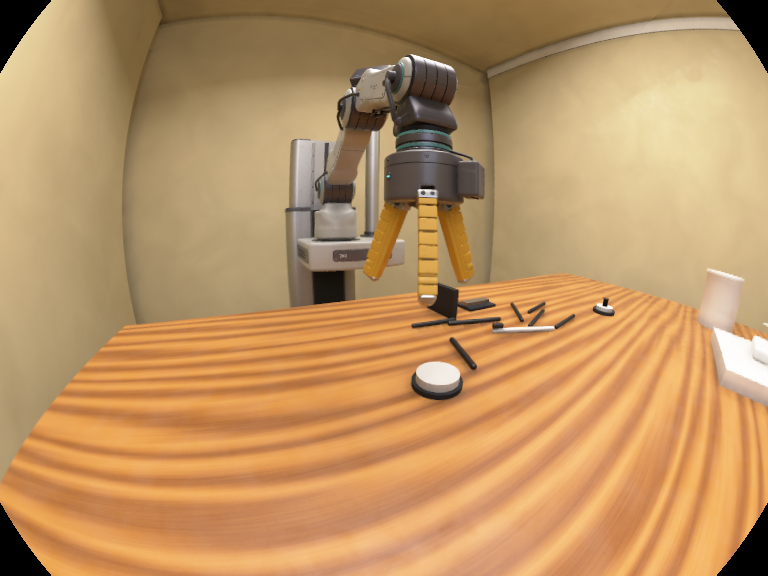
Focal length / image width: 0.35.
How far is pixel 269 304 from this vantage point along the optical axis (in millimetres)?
1623

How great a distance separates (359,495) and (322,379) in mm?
195

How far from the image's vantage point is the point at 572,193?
147.7 centimetres

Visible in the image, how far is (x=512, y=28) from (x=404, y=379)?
243.4cm

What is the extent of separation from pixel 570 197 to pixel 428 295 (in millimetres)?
1935

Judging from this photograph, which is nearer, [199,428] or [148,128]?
[199,428]

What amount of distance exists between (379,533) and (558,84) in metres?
2.486

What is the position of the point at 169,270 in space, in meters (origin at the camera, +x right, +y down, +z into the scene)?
(-1.333, -0.109, 1.269)

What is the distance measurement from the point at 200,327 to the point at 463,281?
1.817 ft

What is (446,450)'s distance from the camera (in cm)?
22.6

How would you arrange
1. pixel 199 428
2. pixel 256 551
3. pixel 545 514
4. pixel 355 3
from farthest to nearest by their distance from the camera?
pixel 355 3
pixel 199 428
pixel 545 514
pixel 256 551

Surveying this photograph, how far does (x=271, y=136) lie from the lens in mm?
1374

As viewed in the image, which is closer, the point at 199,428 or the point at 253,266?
the point at 199,428

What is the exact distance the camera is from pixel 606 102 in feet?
3.333

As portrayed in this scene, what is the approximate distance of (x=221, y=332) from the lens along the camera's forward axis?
483mm

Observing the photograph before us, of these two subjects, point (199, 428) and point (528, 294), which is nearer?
point (199, 428)

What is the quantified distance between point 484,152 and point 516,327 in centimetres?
219.0

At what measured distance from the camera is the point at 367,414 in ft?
0.933

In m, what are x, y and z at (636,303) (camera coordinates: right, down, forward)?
(0.962, 0.059, 0.683)

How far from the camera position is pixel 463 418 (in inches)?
10.73

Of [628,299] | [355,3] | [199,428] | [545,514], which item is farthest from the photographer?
[355,3]

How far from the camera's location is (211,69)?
1041 millimetres

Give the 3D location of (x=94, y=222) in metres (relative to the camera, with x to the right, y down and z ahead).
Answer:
(-1.393, -0.315, 0.692)
